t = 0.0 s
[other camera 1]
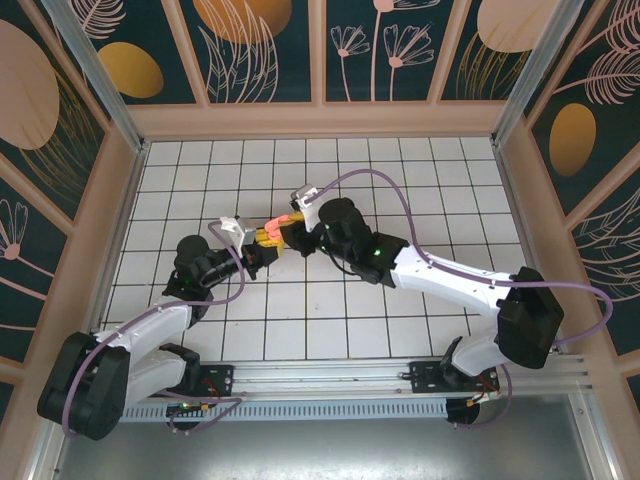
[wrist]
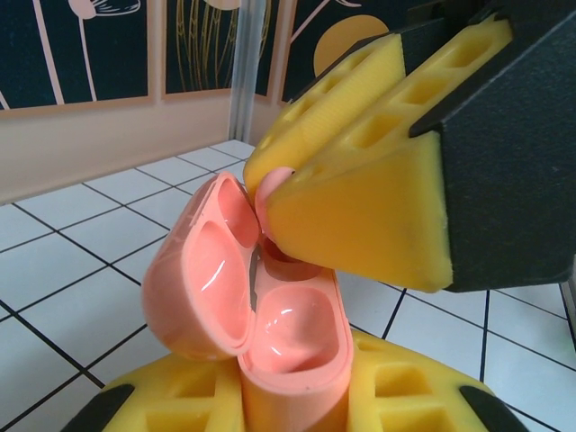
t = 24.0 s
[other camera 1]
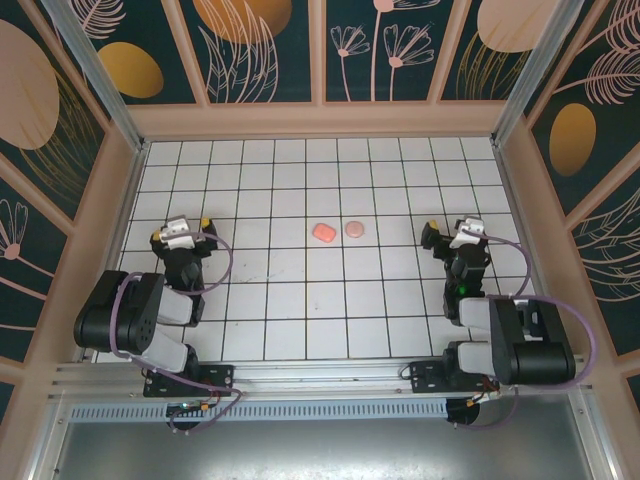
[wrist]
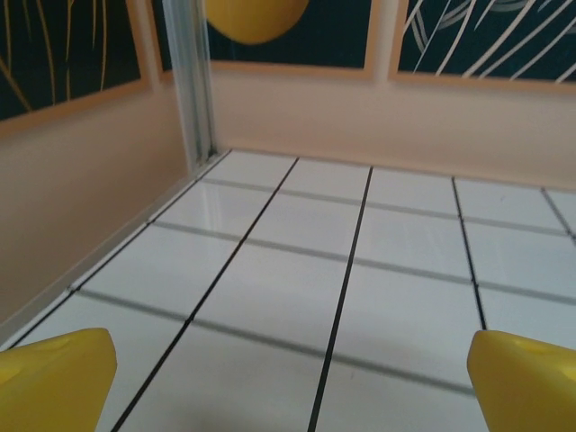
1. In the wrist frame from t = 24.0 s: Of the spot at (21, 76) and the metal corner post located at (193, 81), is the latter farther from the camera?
Yes.
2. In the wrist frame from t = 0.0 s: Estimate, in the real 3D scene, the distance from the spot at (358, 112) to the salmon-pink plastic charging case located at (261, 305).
6.2 cm.
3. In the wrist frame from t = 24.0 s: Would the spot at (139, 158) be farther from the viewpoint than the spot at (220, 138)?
No.
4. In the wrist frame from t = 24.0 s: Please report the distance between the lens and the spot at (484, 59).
41.3 cm.
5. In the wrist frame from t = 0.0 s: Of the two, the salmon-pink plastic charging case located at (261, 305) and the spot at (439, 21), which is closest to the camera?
The salmon-pink plastic charging case located at (261, 305).
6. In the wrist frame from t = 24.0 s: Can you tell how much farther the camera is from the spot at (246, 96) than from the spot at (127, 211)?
9.4 cm.
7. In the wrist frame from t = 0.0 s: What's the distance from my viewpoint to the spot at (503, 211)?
6.7 cm.
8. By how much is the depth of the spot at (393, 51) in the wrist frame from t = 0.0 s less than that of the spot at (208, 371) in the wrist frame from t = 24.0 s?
11.7 cm.
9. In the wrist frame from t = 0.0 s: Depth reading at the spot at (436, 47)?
10.4 cm.
